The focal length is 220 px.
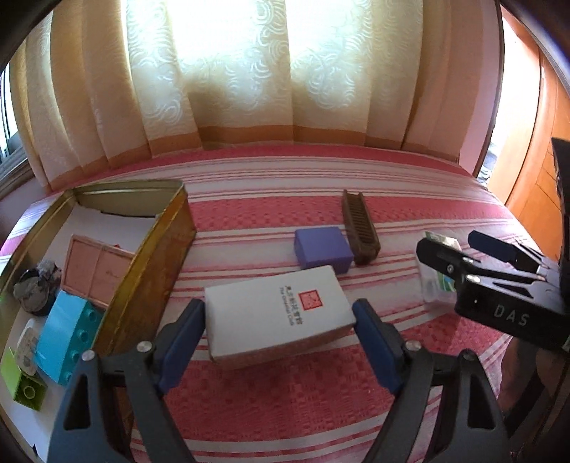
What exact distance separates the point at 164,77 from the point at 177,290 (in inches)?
11.81

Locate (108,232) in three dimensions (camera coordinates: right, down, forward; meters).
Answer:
(-0.185, -0.012, 0.183)

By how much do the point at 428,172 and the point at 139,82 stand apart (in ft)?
1.774

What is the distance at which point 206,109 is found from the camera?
30.5cm

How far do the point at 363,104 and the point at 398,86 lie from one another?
9.8 centimetres

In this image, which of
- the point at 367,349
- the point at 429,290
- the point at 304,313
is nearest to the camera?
the point at 367,349

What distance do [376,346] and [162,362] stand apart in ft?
0.280

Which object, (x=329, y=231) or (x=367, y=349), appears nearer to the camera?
(x=367, y=349)

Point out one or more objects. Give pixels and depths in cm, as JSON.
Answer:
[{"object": "striped bedspread", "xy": [409, 206], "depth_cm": 25.1}, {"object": "white box", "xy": [275, 315], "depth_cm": 10.7}]

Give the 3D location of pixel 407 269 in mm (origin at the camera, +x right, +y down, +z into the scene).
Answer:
(120, 24, 175)

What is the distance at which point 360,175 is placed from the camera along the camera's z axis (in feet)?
0.978

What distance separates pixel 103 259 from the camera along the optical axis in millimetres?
110

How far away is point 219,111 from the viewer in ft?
1.012

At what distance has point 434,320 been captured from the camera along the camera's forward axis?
0.137m

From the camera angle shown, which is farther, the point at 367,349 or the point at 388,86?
the point at 388,86

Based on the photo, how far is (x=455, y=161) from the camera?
17.69 inches

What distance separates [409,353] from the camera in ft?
0.212

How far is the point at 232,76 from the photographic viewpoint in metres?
0.259
